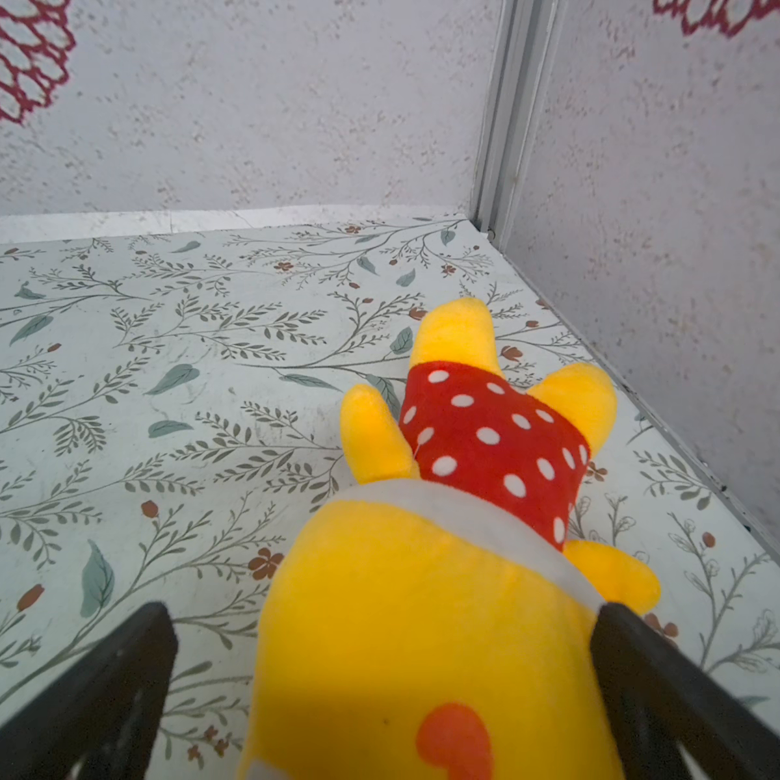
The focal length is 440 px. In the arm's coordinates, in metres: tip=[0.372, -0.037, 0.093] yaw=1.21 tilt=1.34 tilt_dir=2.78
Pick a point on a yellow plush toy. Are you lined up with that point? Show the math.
Yellow plush toy: pixel (442, 541)
Where the gripper would land if lowered straight down: (387, 630)
Error right in the image ≈ 0.014 m
Error up in the image ≈ 0.020 m
Image right, in the arm's axes = (cos(yaw), sin(yaw)) = (cos(1.21), sin(1.21)) = (0.353, 0.936)
Image up, in the arm's axes = (-sin(yaw), cos(yaw)) = (-0.936, 0.353)
Move = error right × image right + error up × image up = 0.014 × (0.353, 0.936) + 0.020 × (-0.936, 0.353) = (-0.014, 0.020) m
Target = tip + move = (0.372, -0.037) + (-0.014, 0.020) = (0.358, -0.017) m
Distance to move = √((-0.014)² + 0.020²) = 0.024 m
Lined up (within 0.02 m)? 0.024 ≥ 0.02, so no
